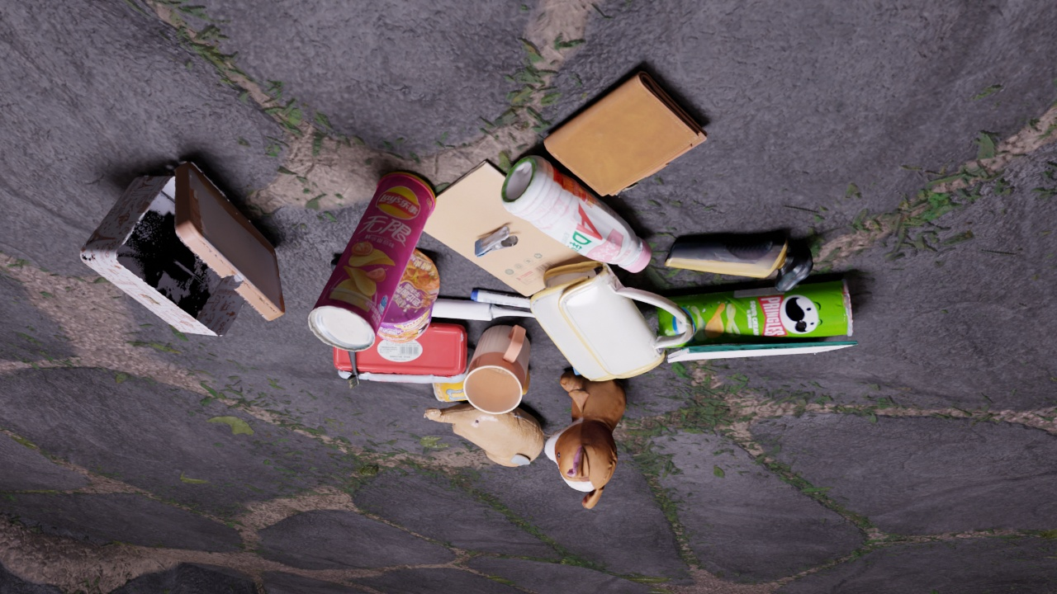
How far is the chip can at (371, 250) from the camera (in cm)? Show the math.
Opposite edges: (418, 175), (332, 346)
True size parallel to the image plane ≈ 20.5 cm
Apparent size = √((418 − 332)² + (346 − 175)²) = 191 px
Focal length ≈ 760 px
Depth = focal length × true size ÷ apparent size = 760 × 20.5 ÷ 191 = 81.6 cm
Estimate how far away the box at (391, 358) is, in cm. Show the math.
Opposite edges: (333, 357), (467, 351)
True size parallel to the image plane ≈ 20.1 cm
Apparent size = √((467 − 333)² + (357 − 351)²) = 134 px
Depth = focal length × true size ÷ apparent size = 760 × 20.1 ÷ 134 = 114.0 cm
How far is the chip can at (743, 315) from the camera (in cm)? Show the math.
Opposite edges: (658, 325), (851, 306)
True size parallel to the image plane ≈ 24.6 cm
Apparent size = √((851 − 658)² + (325 − 306)²) = 194 px
Depth = focal length × true size ÷ apparent size = 760 × 24.6 ÷ 194 = 96.4 cm
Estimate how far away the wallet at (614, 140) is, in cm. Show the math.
Opposite edges: (573, 174), (676, 102)
True size parallel to the image plane ≈ 12.8 cm
Apparent size = √((676 − 573)² + (174 − 102)²) = 126 px
Depth = focal length × true size ÷ apparent size = 760 × 12.8 ÷ 126 = 77.2 cm
